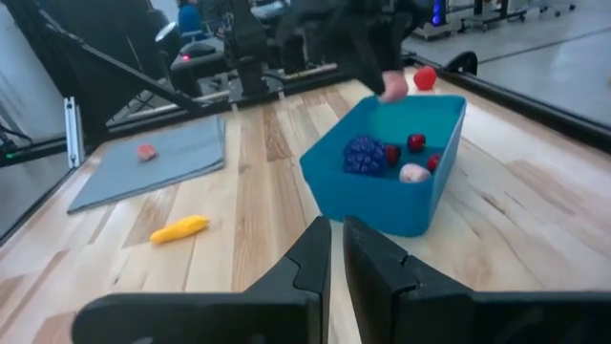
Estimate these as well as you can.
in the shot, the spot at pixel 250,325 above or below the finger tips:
Below.
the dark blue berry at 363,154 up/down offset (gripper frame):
0.046 m down.
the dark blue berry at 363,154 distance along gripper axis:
0.236 m.
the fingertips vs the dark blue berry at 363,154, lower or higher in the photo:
Lower.
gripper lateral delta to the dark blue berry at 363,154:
0.052 m to the right.
